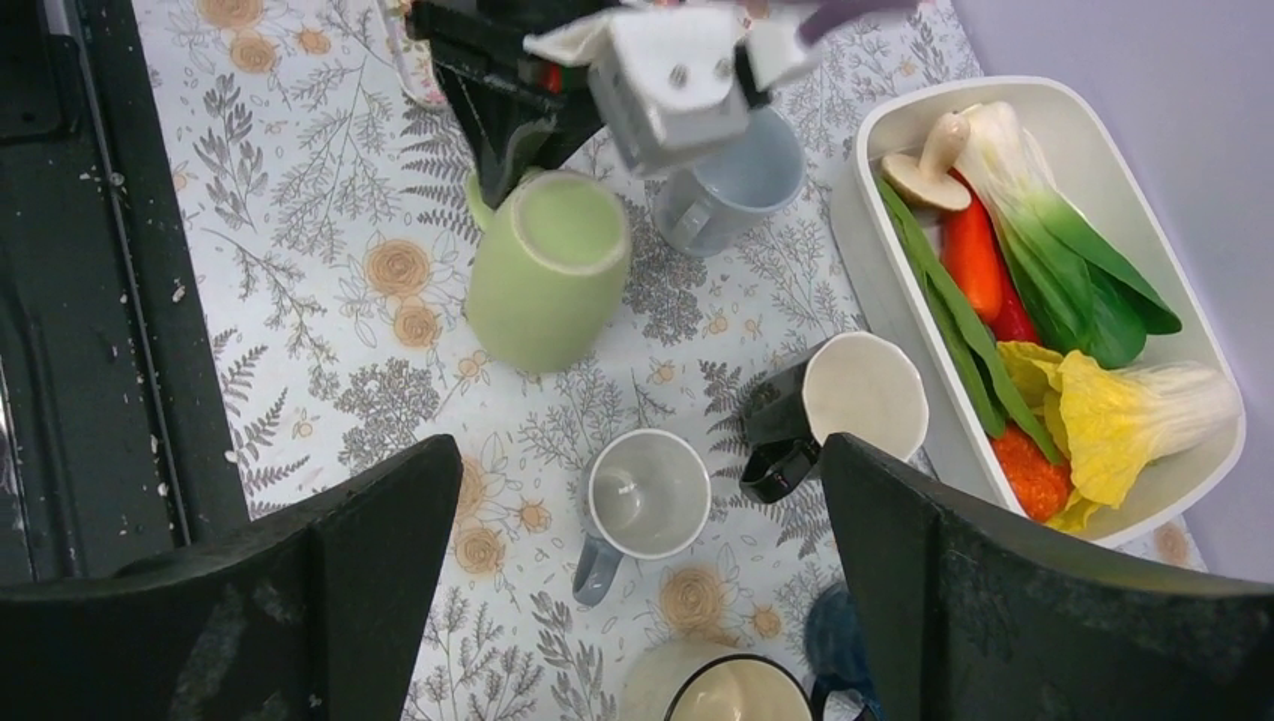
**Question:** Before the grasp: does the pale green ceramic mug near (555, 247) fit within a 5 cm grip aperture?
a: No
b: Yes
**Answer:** a

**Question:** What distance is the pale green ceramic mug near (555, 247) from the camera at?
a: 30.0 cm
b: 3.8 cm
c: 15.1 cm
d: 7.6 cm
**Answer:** a

